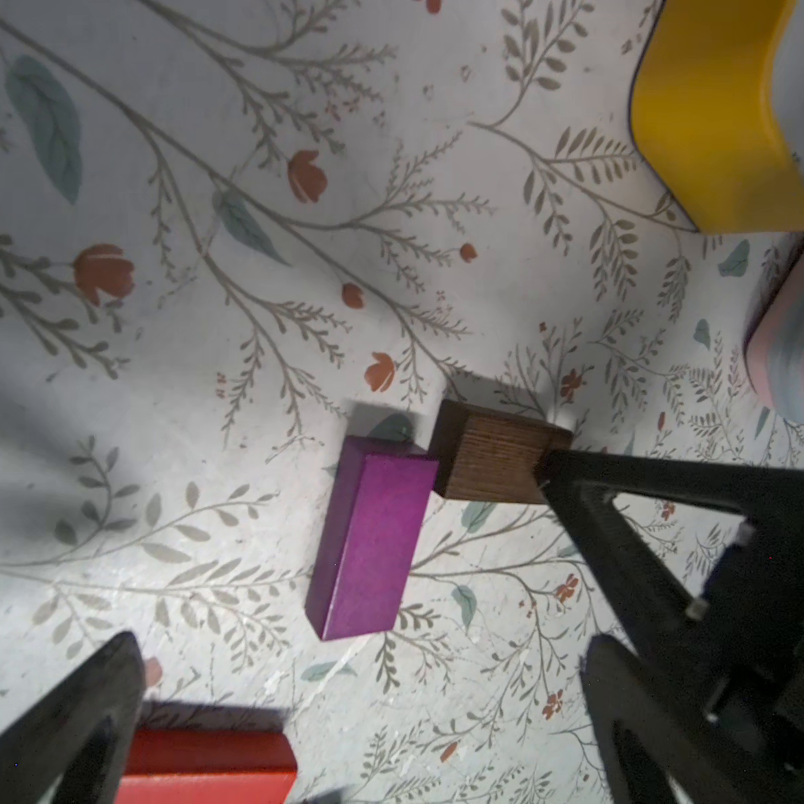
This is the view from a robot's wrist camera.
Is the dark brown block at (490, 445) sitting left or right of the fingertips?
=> right
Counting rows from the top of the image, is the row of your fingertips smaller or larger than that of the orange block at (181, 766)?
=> smaller
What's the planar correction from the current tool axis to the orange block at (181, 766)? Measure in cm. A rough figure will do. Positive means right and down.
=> (-5, 5)
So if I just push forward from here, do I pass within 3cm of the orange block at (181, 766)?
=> no
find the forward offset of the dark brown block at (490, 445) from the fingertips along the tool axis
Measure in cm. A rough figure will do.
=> 7
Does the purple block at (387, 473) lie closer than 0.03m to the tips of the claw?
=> no
